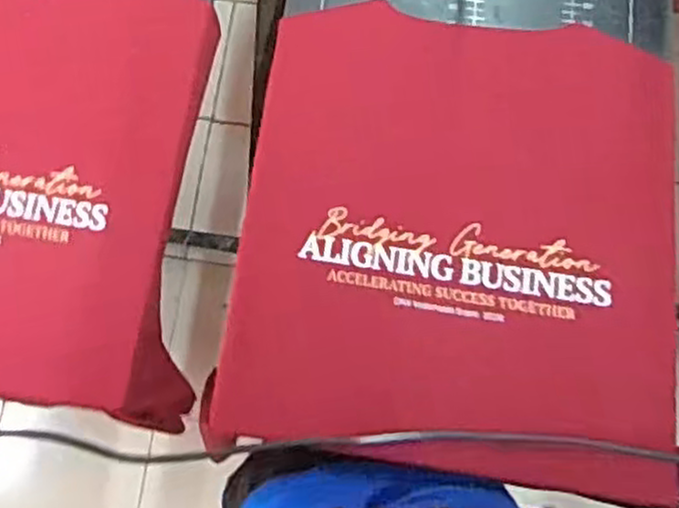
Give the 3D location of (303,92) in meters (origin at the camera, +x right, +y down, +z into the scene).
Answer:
(-0.037, -0.167, 0.723)

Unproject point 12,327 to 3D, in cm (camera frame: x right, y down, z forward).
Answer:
(-32.2, 6.7, 72.7)

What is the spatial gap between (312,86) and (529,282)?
0.929 ft

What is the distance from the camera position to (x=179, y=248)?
5.153 ft

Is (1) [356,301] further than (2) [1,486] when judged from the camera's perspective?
No

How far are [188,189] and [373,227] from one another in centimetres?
98.4

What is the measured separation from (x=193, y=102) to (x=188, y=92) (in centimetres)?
1.2

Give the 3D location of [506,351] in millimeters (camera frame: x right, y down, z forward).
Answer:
(151, 83, 704)

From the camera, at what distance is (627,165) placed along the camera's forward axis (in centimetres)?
71.3

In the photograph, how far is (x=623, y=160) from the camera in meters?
0.714

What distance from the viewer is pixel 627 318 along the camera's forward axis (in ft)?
2.316

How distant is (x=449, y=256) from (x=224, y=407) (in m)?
0.249

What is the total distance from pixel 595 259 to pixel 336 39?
33.3cm

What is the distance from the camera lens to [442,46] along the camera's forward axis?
2.442ft

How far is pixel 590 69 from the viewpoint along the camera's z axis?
728mm

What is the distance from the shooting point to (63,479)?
5.156 ft

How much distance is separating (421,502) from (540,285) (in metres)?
0.222

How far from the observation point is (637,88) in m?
0.717

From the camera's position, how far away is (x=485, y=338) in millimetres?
704

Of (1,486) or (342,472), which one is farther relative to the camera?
(1,486)
